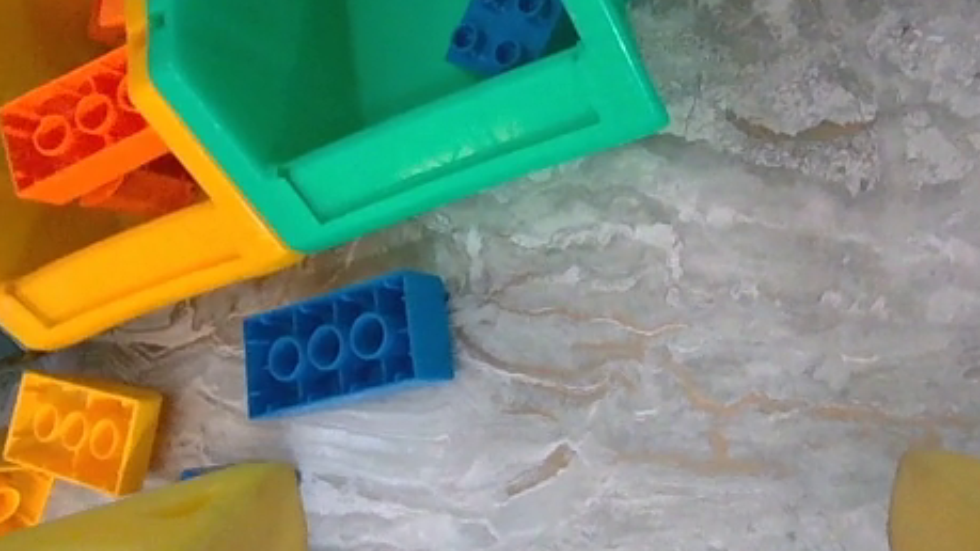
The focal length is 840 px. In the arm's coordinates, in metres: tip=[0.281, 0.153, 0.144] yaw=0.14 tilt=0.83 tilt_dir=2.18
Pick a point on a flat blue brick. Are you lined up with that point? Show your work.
Flat blue brick: at (349, 342)
Spot straight below the gripper: (829, 450)
Offset right in the picture ~ -0.131 m
Offset up in the picture ~ 0.032 m
Picture right, in the arm's axes = (cos(yaw), sin(yaw)) = (cos(0.14), sin(0.14)) = (0.990, 0.140)
Picture up, in the arm's axes = (-sin(yaw), cos(yaw)) = (-0.140, 0.990)
Move = offset right * picture right + offset up * picture up = -0.131 * (0.990, 0.140) + 0.032 * (-0.140, 0.990) = (-0.134, 0.013) m
Goal = tip + move = (0.281, 0.153) + (-0.134, 0.013) = (0.147, 0.166) m
Distance to move = sqrt((-0.134)**2 + 0.013**2) = 0.135 m
Lined up (within 0.02 m)? 0.135 >= 0.02, so no
